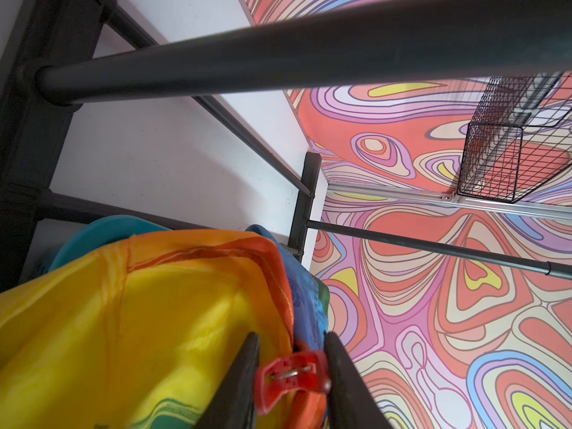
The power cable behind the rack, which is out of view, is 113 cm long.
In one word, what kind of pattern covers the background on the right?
Swirls

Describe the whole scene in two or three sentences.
A dark gripper holds a small, shiny red object near an open fabric container with a yellow inside and an orange edge. Around it are black metal bars with pale panels behind them. The background is covered in a colorful swirling pattern, and a black wire basket is visible in the upper right.

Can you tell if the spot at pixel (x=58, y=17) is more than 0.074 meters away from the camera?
Yes.

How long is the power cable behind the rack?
The power cable is 113 cm long.

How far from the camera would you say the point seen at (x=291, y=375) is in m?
It's 0.080 meters away.

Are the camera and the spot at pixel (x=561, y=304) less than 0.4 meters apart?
No.

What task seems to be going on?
The gripper seems to be putting a small red object into, or taking it out of, the open fabric container.

